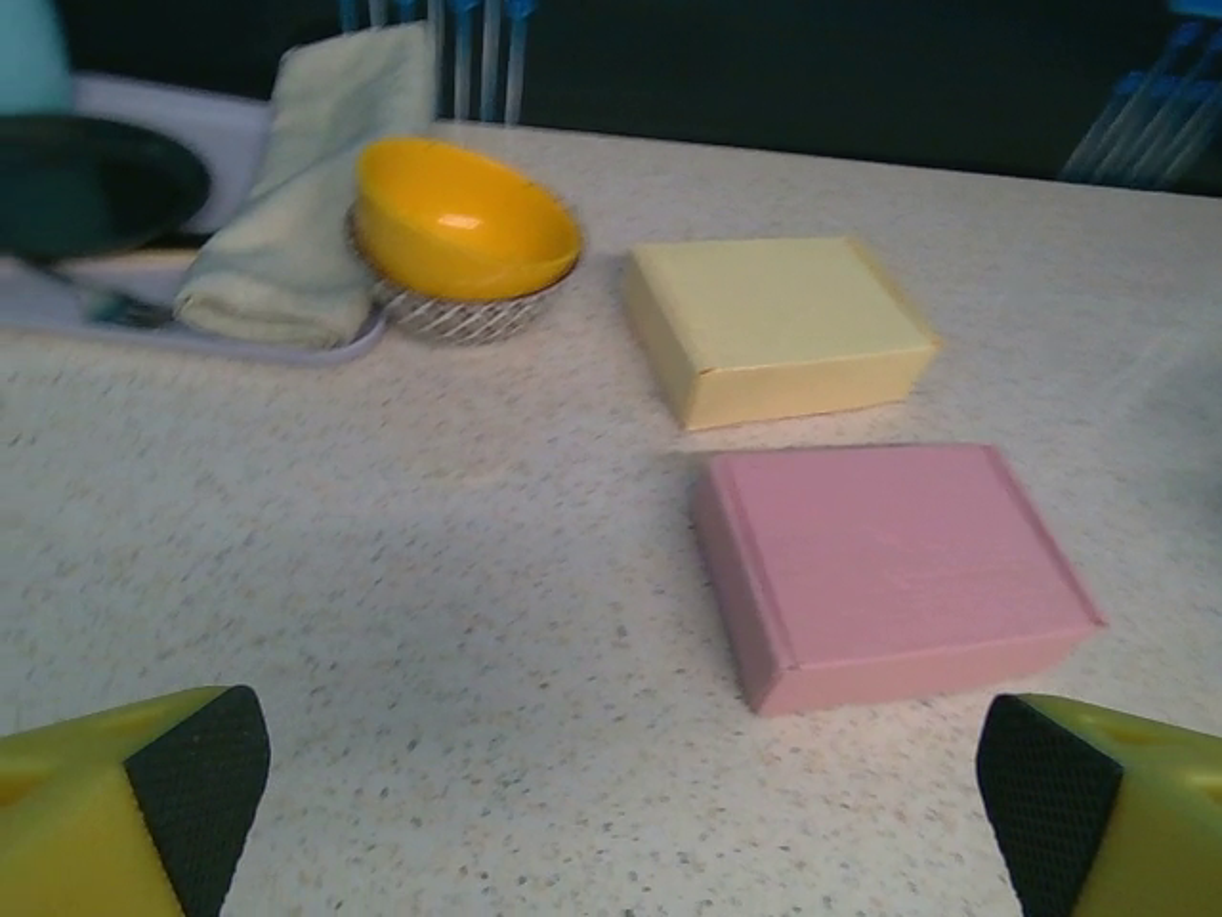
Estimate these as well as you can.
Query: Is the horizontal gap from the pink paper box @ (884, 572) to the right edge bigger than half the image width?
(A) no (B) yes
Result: (A) no
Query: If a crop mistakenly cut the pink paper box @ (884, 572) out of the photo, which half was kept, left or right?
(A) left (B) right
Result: (A) left
